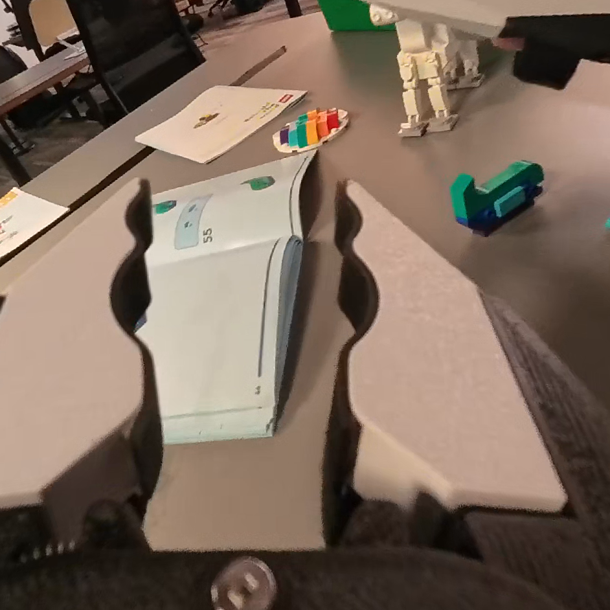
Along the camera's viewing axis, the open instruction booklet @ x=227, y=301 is 26.3 cm out.
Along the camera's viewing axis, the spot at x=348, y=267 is 10.8 cm out.
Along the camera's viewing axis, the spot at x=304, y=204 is 33.6 cm out.
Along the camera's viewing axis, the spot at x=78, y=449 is 6.7 cm out.
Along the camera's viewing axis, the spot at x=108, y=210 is 11.0 cm out.
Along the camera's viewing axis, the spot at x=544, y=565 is 6.4 cm out.
